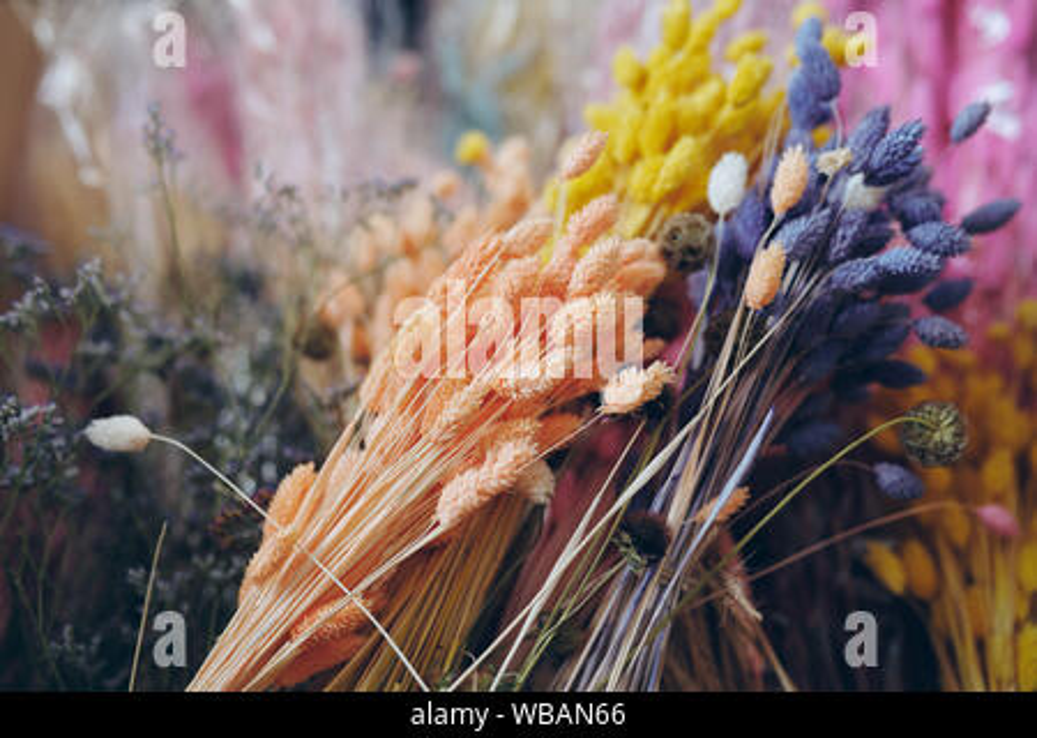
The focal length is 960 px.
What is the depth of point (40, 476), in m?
0.470
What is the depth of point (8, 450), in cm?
46.4
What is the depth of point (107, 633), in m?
0.502
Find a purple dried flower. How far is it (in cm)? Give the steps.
Position in the image: (906, 270)
Edges: (879, 275), (941, 264)
Apparent size = sqrt((941 - 879)^2 + (275 - 264)^2) = 63 px
True size: about 2.9 cm
Distance from the camera = focal length * true size / apparent size = 960 * 2.9 / 63 = 44.2 cm
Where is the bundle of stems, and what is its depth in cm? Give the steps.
Position in the image: (441, 439)
Edges: (224, 688), (616, 204)
Apparent size = sqrt((616 - 224)^2 + (688 - 204)^2) = 623 px
True size: about 28.0 cm
Distance from the camera = focal length * true size / apparent size = 960 * 28.0 / 623 = 43.1 cm
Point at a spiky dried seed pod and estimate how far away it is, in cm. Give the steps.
Position in the image: (934, 434)
Edges: (902, 441), (964, 427)
Apparent size = sqrt((964 - 902)^2 + (441 - 427)^2) = 64 px
True size: about 3.1 cm
Distance from the camera = focal length * true size / apparent size = 960 * 3.1 / 64 = 46.5 cm
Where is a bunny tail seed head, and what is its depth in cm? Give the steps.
Position in the image: (789, 181)
Edges: (777, 215), (800, 146)
Apparent size = sqrt((800 - 777)^2 + (215 - 146)^2) = 73 px
True size: about 3.3 cm
Distance from the camera = focal length * true size / apparent size = 960 * 3.3 / 73 = 43.4 cm
